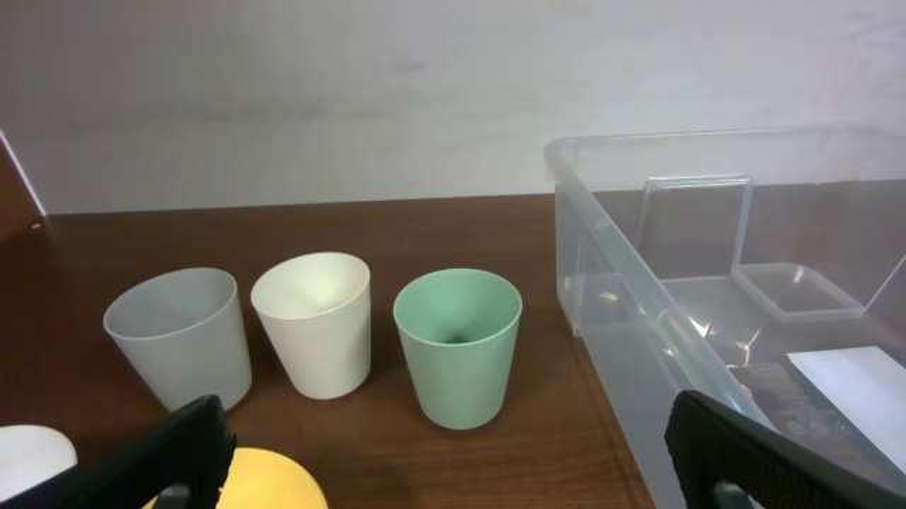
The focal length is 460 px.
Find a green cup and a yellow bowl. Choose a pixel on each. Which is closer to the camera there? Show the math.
Green cup: pixel (457, 306), depth: about 32.0 cm
Yellow bowl: pixel (269, 482), depth: about 23.2 cm
Compare the depths: 23.2 < 32.0
Closer to the camera: yellow bowl
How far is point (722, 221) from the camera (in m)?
0.403
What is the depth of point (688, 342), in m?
0.165
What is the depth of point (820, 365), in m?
0.328
